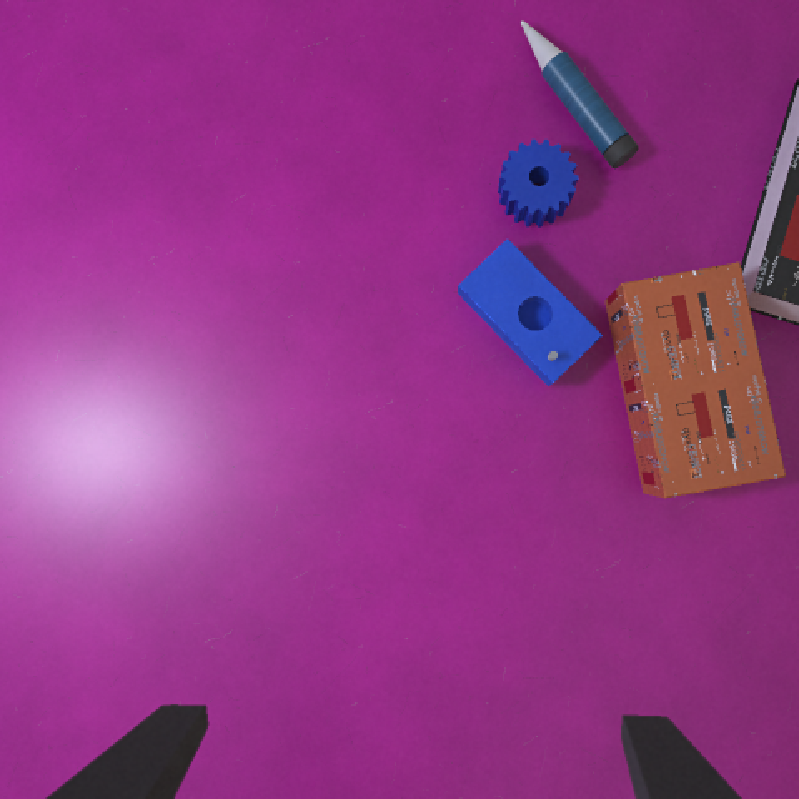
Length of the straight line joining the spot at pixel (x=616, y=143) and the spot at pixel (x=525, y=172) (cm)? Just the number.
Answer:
6
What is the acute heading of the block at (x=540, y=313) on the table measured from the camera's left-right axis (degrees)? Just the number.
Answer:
47
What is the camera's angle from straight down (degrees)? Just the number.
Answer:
7
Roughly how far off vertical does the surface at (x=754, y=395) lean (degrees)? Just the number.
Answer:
90
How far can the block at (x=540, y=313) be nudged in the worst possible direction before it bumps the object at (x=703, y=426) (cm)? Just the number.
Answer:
1
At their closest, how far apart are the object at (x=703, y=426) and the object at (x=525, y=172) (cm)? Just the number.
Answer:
5
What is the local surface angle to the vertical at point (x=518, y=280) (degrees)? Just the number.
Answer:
90
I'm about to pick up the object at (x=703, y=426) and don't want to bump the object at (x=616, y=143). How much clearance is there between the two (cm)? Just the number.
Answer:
7
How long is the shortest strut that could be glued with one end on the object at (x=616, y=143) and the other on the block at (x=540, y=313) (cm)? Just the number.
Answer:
8
